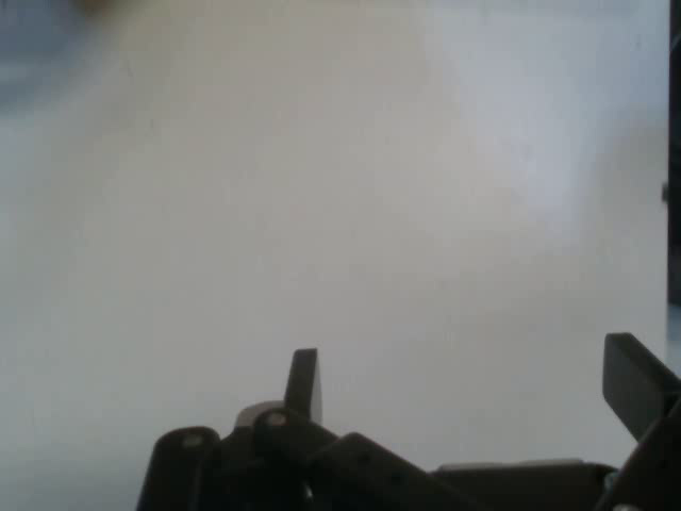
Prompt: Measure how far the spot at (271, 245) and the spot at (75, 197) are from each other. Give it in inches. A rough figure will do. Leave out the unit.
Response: 5

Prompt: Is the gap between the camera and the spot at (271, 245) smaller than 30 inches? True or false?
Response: true

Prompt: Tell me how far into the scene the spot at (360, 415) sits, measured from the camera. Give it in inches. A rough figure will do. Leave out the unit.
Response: 17

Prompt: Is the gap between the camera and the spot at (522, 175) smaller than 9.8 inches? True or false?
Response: false

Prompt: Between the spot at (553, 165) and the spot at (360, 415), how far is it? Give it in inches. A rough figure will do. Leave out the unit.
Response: 8

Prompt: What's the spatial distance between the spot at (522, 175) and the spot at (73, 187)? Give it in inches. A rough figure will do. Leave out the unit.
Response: 12

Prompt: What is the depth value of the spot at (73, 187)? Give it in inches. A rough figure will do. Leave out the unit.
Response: 16

